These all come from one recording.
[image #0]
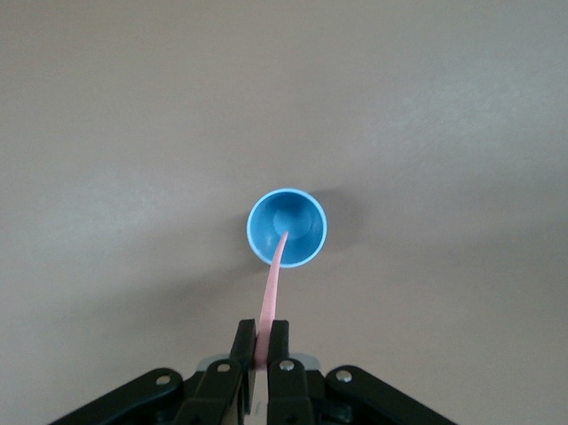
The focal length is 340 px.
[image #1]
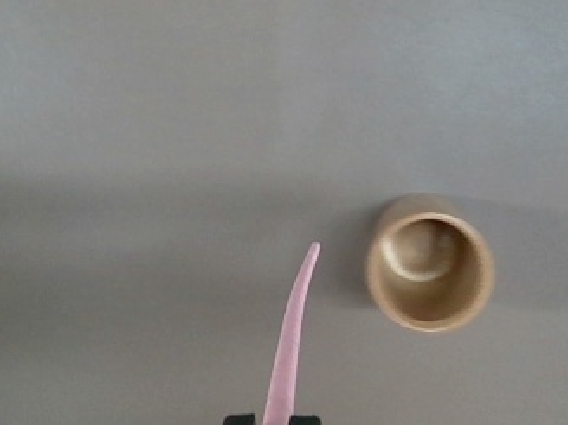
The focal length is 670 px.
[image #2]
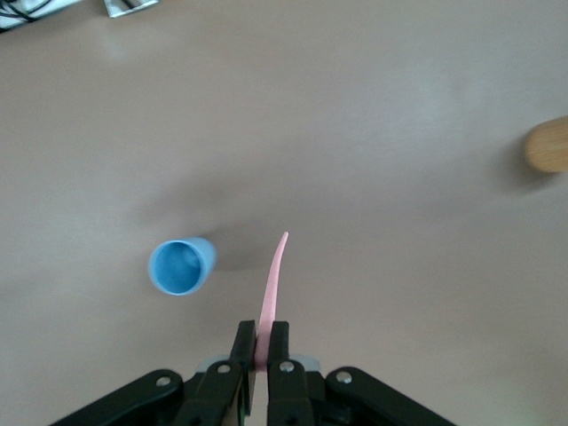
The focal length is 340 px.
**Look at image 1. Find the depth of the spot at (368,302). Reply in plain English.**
Depth: 579 millimeters.

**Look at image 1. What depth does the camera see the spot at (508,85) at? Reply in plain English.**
Its depth is about 534 millimeters.

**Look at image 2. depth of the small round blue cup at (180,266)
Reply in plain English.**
558 millimeters.

